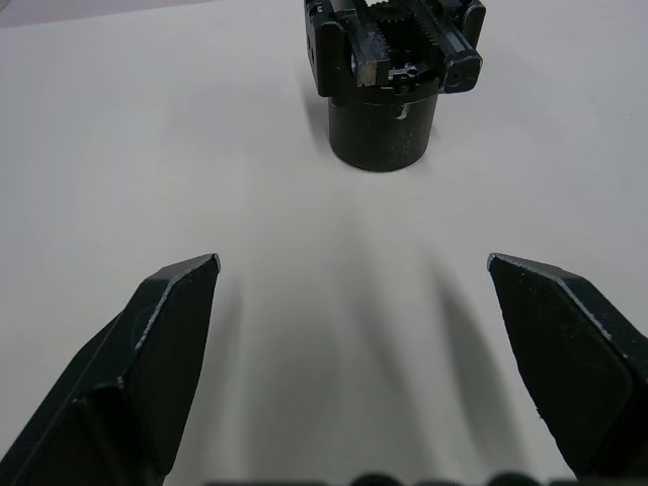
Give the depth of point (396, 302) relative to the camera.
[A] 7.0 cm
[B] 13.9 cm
B
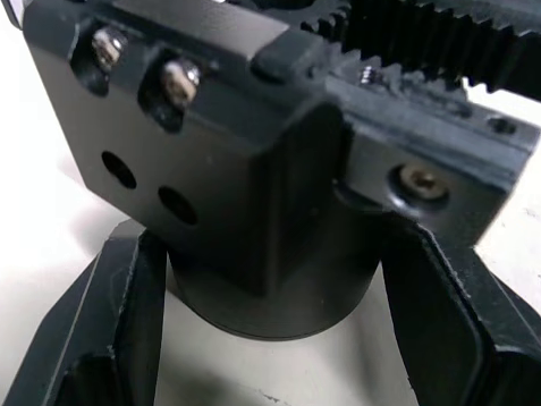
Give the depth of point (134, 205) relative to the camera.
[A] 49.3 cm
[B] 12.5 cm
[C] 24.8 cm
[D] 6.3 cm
D
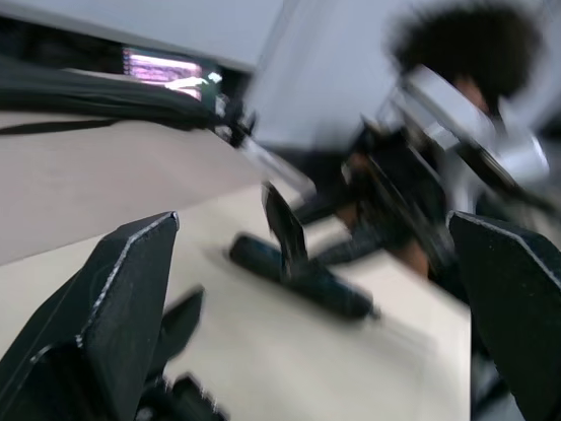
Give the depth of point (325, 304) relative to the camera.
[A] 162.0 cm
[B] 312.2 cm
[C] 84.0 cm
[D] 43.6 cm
D
